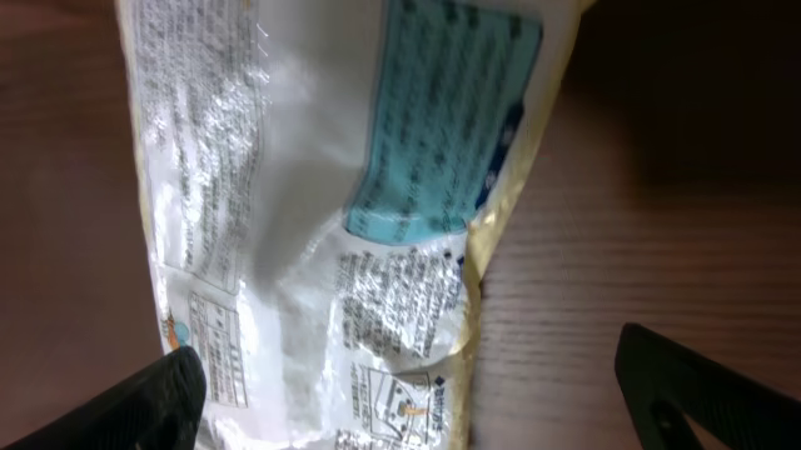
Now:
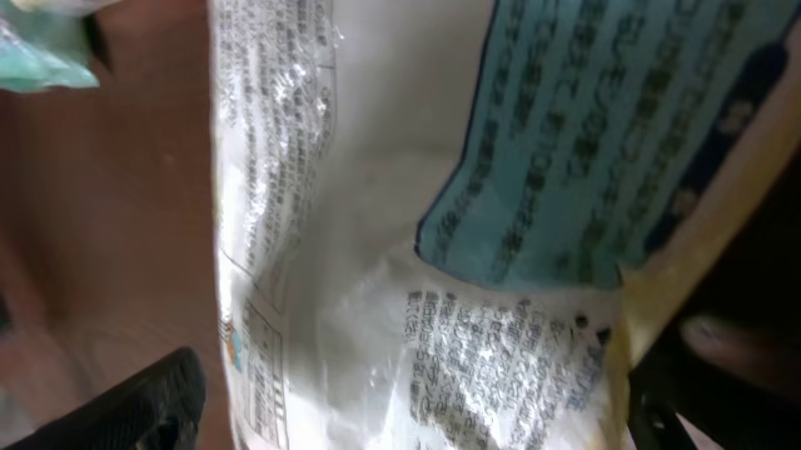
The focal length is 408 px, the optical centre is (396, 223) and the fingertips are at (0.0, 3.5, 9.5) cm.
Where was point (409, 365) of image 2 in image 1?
[340, 310]
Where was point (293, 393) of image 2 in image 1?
[251, 354]
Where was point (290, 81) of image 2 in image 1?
[222, 115]
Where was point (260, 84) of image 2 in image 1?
[192, 117]
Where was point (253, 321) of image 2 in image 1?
[203, 308]
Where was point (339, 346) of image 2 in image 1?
[290, 307]
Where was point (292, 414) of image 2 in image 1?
[250, 372]
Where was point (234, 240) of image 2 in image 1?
[169, 247]
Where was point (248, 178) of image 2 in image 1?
[182, 192]
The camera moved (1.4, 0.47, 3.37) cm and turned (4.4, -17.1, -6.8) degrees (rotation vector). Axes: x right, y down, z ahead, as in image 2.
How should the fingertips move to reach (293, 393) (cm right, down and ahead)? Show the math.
Match in image 1: (251, 354)
Lens distortion: small
Corrected for the turn = (251, 354) rotated by (-4.4, 17.1, 6.8) degrees = (361, 369)
Disparity in x = 361 - 293 = 68 px
Pixels from centre = 361 - 396 = -35 px
Depth = (focal length · move right - pixels from centre · move ahead) / disparity = (408 · 1.4 - (-35) · 3.37) / 68 = (571.2 - (-117.95)) / 68 = 689.15 / 68 = 10.1 cm
Right of the camera = (x - centre x) · depth / focal length = (293 - 396) · 10.1 / 408 = -2.5 cm
Down from the camera = (y - centre y) · depth / focal length = (393 - 223) · 10.1 / 408 = 4.2 cm
Offset = (right, down, depth) - fingertips = (-2.5, 4.2, 10.1) - (0.0, 3.5, 9.5) = (-2.5, 0.7, 0.6) cm
If I closed now, would that point be between the fingertips? maybe
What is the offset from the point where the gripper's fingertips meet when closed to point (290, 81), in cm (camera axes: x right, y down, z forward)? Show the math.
Match in image 1: (222, 115)
Lens distortion: small
Corrected for the turn = (222, 115) rotated by (-4.4, 17.1, 6.8) degrees = (365, 143)
Disparity in x = 365 - 290 = 75 px
Pixels from centre = 365 - 396 = -31 px
Depth = (focal length · move right - pixels from centre · move ahead) / disparity = (408 · 1.4 - (-31) · 3.37) / 75 = (571.2 - (-104.47)) / 75 = 675.67 / 75 = 9.0 cm
Right of the camera = (x - centre x) · depth / focal length = (290 - 396) · 9.0 / 408 = -2.3 cm
Down from the camera = (y - centre y) · depth / focal length = (81 - 223) · 9.0 / 408 = -3.1 cm
Offset = (right, down, depth) - fingertips = (-2.3, -3.1, 9.0) - (0.0, 3.5, 9.5) = (-2.3, -6.6, -0.5) cm
If I closed now, would that point be between the fingertips? no
